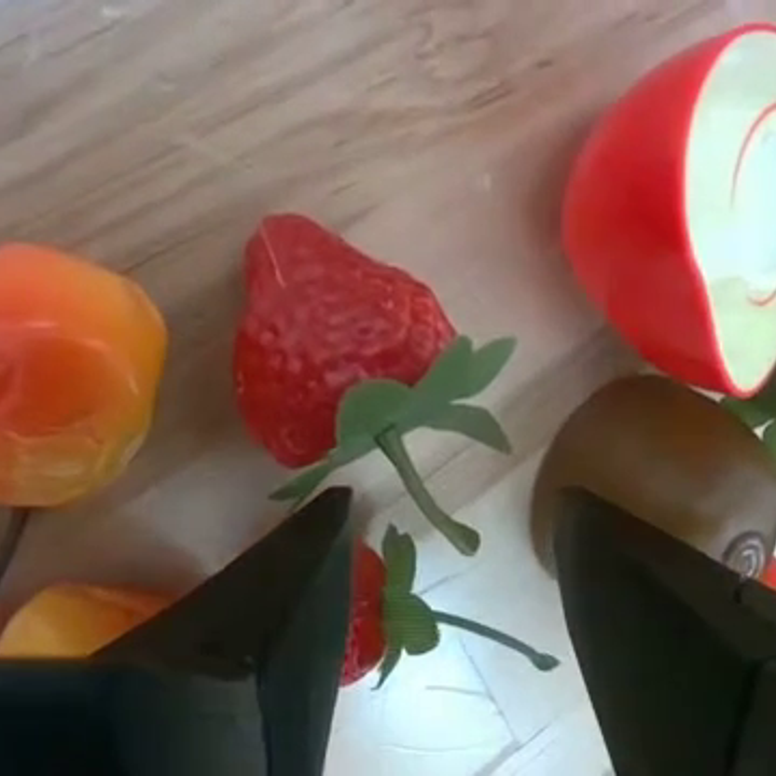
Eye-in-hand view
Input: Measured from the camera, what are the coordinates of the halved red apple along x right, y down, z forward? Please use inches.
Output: (1.5, -1.0, 3.6)
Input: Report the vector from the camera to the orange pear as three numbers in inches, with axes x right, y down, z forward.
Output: (-1.5, -0.1, 2.7)
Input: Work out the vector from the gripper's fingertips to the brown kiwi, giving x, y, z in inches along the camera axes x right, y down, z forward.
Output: (1.4, -0.3, 0.6)
